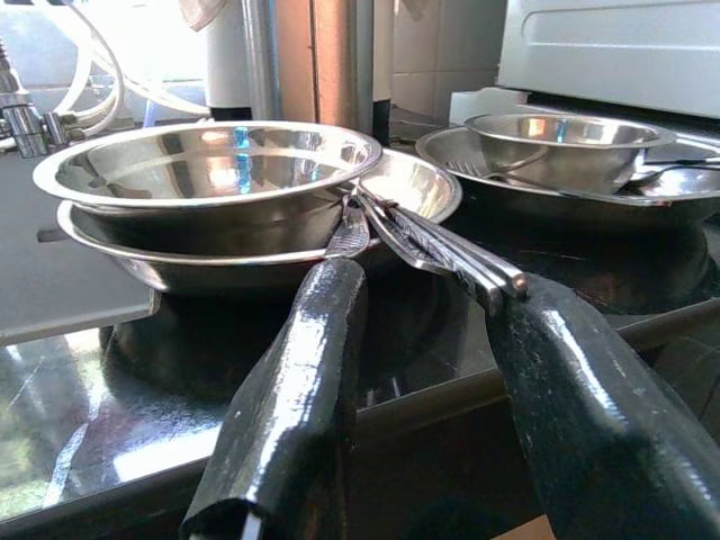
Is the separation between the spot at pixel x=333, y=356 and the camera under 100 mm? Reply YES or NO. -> YES.
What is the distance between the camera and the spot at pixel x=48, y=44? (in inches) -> I'd estimate 19 in.
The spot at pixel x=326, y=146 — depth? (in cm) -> Somewhere near 25 cm.
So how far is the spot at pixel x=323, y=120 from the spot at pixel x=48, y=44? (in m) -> About 0.34 m apart.
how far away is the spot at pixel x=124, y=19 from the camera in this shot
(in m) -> 0.51 m or so.
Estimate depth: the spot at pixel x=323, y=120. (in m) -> Somewhere near 0.40 m.
